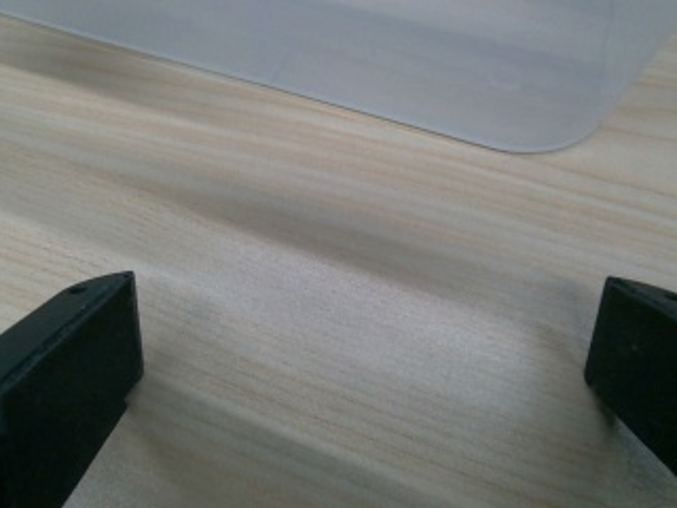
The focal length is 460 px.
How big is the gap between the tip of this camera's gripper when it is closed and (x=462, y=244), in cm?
2.9

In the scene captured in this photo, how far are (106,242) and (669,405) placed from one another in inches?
4.60

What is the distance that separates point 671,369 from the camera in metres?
0.07

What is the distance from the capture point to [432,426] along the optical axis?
9.5cm

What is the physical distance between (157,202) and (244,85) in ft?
0.15

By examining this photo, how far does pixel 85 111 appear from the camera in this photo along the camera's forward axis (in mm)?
128

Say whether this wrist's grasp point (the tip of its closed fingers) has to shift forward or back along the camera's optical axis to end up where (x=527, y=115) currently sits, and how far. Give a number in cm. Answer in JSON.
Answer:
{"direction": "forward", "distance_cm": 2.2}

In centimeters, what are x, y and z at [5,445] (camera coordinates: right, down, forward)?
(-3.9, 2.2, 5.1)

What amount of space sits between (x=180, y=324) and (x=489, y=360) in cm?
6.9

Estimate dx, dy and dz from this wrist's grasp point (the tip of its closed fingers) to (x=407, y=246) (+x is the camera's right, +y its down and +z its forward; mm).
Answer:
(13, -10, 1)

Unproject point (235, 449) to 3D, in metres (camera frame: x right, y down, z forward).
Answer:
(-0.021, 0.039, 0.091)

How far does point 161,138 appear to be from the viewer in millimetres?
125

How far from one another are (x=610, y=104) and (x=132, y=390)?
0.15 metres

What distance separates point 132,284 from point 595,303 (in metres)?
0.10

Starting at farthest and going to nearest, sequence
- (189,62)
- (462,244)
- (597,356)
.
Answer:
(189,62) → (462,244) → (597,356)

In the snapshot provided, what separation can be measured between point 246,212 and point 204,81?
0.05 m

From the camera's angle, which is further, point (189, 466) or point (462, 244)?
point (462, 244)

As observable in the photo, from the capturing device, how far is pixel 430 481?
3.56 inches

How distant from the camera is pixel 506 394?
0.325 feet

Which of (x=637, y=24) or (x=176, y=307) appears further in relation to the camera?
(x=637, y=24)

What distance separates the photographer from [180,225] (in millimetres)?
113

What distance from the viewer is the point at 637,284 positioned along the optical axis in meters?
0.08

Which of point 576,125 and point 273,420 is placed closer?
point 273,420

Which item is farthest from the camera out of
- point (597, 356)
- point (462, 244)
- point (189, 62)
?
point (189, 62)

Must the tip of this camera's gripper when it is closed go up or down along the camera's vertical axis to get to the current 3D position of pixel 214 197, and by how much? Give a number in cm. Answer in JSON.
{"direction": "up", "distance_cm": 2.3}

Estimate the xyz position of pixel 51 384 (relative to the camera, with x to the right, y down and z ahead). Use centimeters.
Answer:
(-3.8, 1.7, 5.8)

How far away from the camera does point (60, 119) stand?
12.6 centimetres
